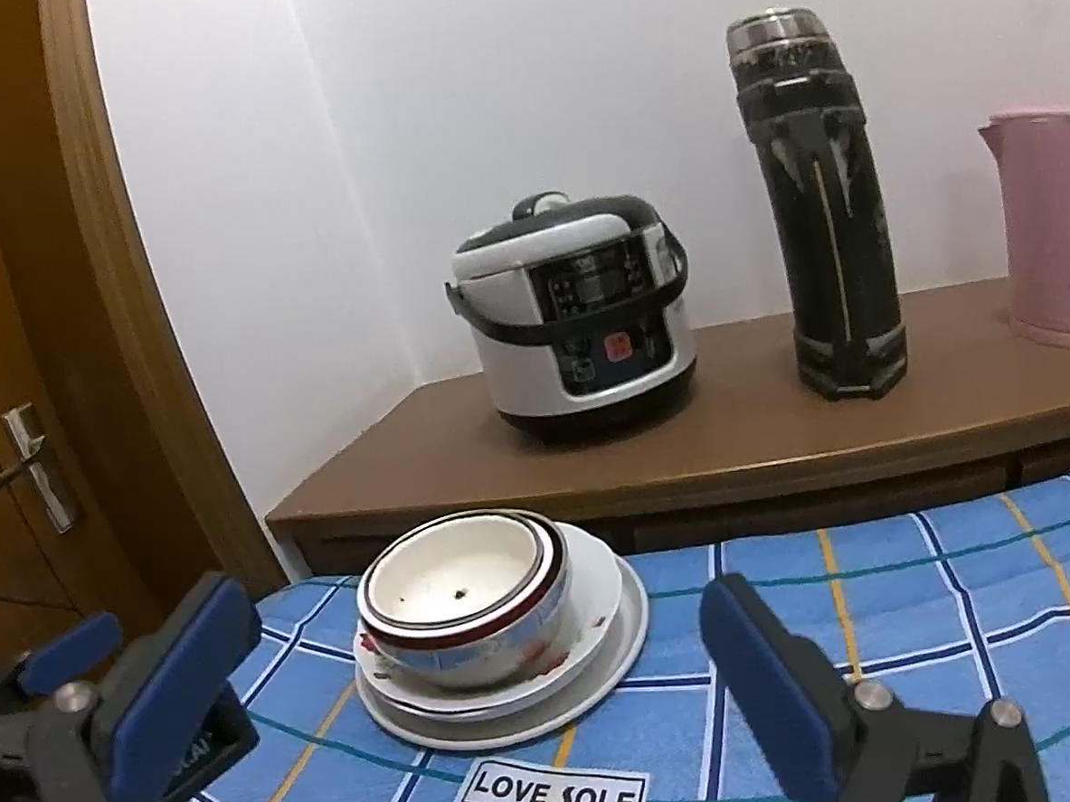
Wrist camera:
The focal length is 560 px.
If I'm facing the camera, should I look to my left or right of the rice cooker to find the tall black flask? left
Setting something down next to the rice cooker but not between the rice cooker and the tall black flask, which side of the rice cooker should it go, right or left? left
